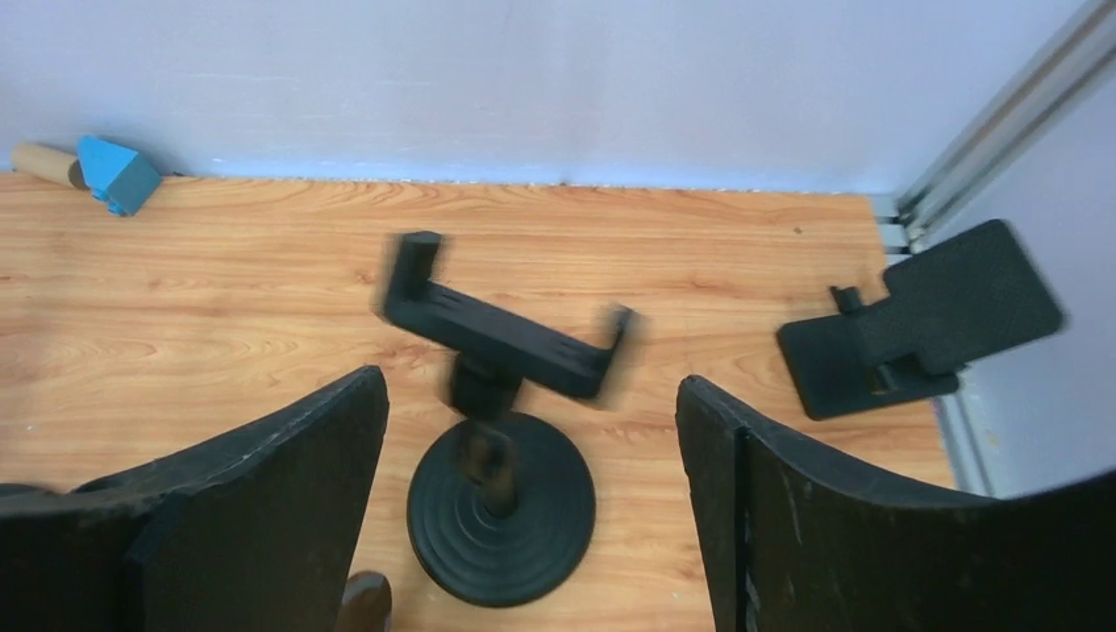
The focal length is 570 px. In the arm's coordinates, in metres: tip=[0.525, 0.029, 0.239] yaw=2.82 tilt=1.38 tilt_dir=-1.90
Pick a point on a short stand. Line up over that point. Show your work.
Short stand: at (877, 356)
Spot straight below the gripper: (529, 384)
Offset right in the picture ≈ 0.208 m
Offset up in the picture ≈ 0.085 m
Picture right, in the arm's axes = (cos(yaw), sin(yaw)) = (cos(2.82), sin(2.82)) = (-0.949, 0.316)
Picture up, in the arm's axes = (-sin(yaw), cos(yaw)) = (-0.316, -0.949)
Move = offset right · picture right + offset up · picture up = 0.208 · (-0.949, 0.316) + 0.085 · (-0.316, -0.949) = (-0.224, -0.015) m
Goal = tip + move = (0.525, 0.029) + (-0.224, -0.015) = (0.301, 0.014) m
Distance to move = √((-0.224)² + (-0.015)²) = 0.225 m
Lined up already (within 0.02 m)? 0.225 ≥ 0.02, so no
